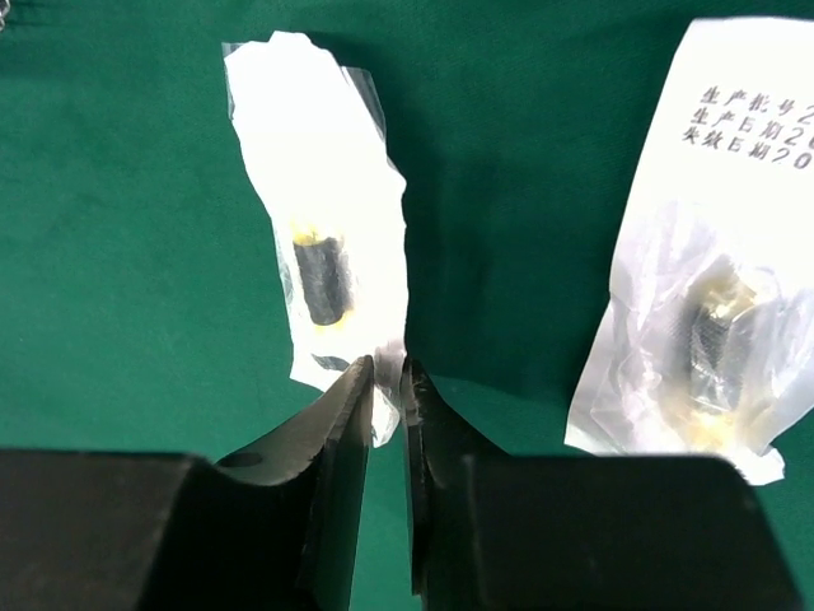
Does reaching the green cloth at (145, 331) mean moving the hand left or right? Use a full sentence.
Horizontally, the green cloth at (145, 331) is offset from the gripper to the left.

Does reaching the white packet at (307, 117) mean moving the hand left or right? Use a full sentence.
Horizontally, the white packet at (307, 117) is offset from the gripper to the left.

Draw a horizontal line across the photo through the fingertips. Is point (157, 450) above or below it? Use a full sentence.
In the photo, point (157, 450) is below the fingertips.

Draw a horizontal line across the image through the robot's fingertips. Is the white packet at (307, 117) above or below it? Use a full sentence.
In the image, the white packet at (307, 117) is above the robot's fingertips.

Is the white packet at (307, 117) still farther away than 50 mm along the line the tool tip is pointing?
nope

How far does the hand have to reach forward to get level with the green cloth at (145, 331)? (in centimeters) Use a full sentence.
The approach depth from the fingertips to the green cloth at (145, 331) is about 4.0 cm.

